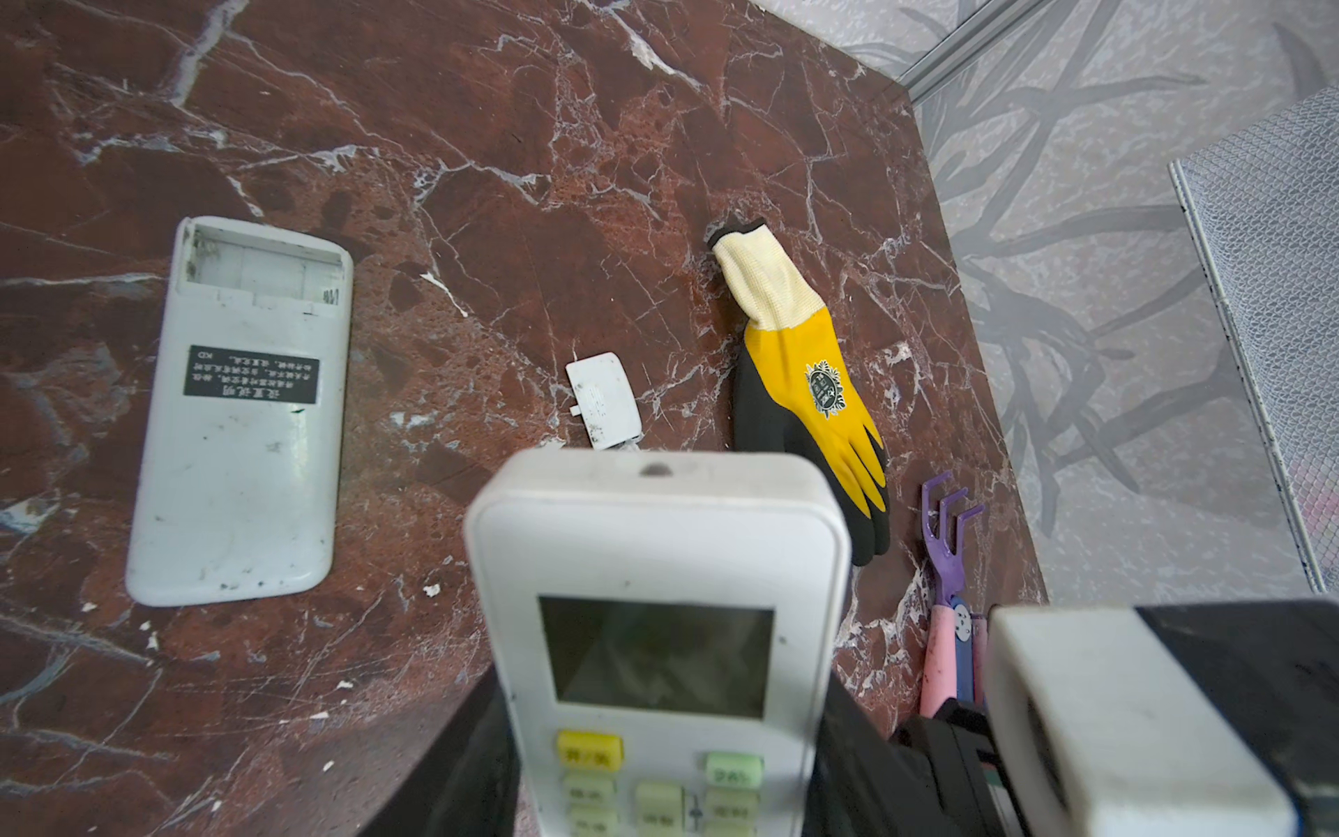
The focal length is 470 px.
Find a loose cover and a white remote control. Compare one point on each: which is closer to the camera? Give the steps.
Loose cover: at (605, 398), depth: about 26.8 cm
White remote control: at (656, 536), depth: about 6.5 cm
Comparison: 6.5 < 26.8
Closer: white remote control
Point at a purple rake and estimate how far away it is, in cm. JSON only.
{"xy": [946, 570], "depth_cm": 41.6}
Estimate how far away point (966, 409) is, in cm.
52.3
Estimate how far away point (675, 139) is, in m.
0.351
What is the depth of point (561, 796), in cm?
8.8
